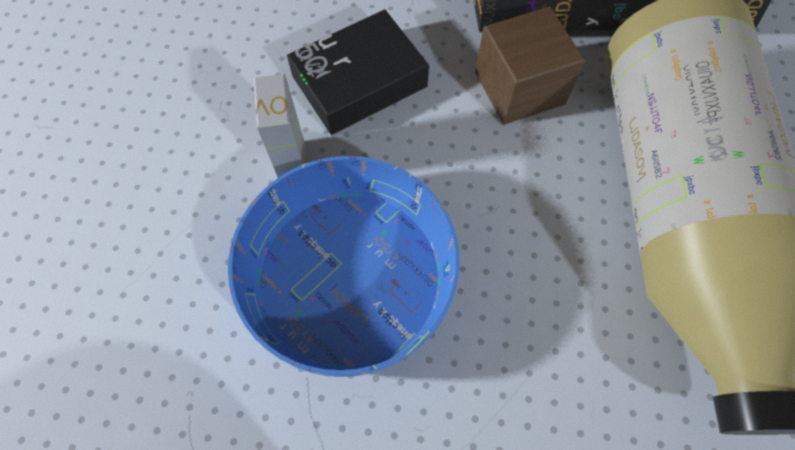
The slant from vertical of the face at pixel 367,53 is 90 deg.
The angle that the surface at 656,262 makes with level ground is 81 deg.
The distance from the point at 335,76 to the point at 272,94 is 5.6cm.
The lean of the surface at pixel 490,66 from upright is 0 deg.
